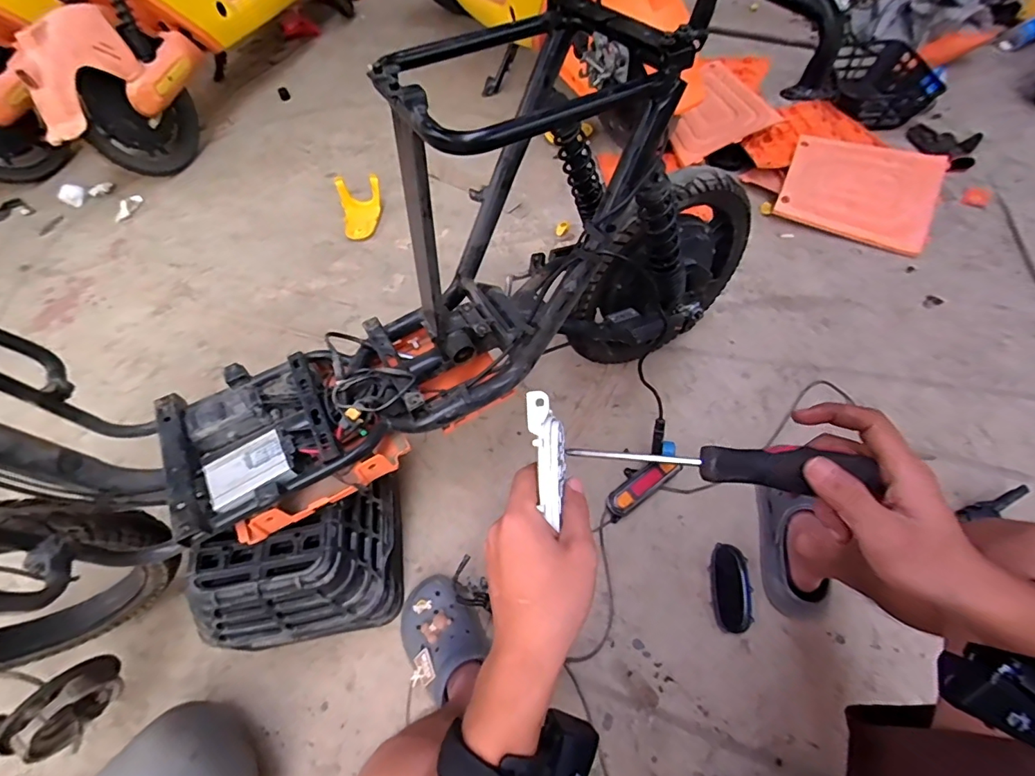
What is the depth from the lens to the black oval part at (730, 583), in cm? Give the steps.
Opposite edges: (727, 544), (736, 634)
Physical size across the view ≈ 14.7 cm
Apparent size = √((736 − 727)² + (634 − 544)²) = 90 px
Focal length ≈ 480 px
Distance = focal length × physical size ÷ apparent size = 480 × 14.7 ÷ 90 = 78.4 cm
